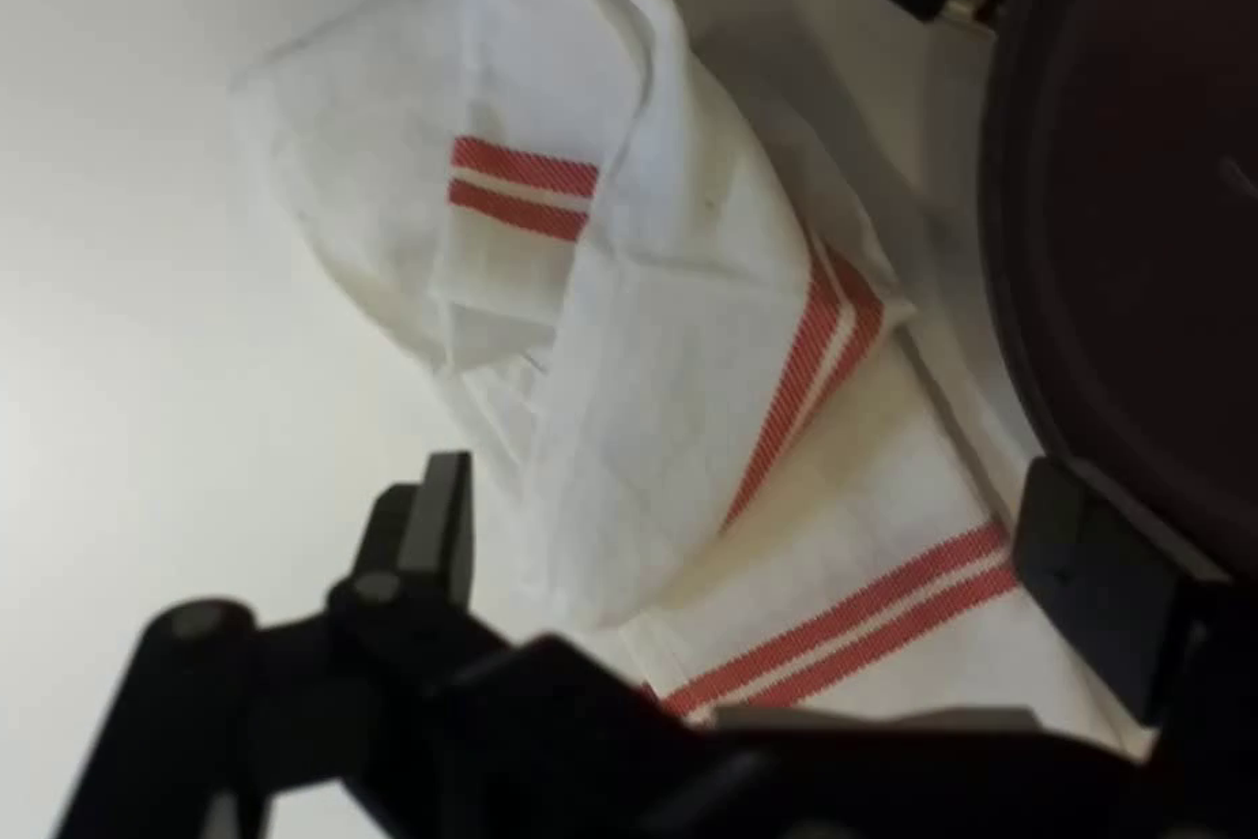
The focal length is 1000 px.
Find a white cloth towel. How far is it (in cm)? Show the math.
Location: (573, 204)
Edge pixels: (507, 516), (884, 261)
Apparent size = sqrt((884 - 507)^2 + (516 - 261)^2) = 455 px
True size ≈ 14.7 cm
Depth = focal length * true size / apparent size = 1000 * 14.7 / 455 = 32.3 cm
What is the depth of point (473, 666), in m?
0.096
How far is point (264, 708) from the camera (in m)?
0.102
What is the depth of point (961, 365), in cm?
32.6
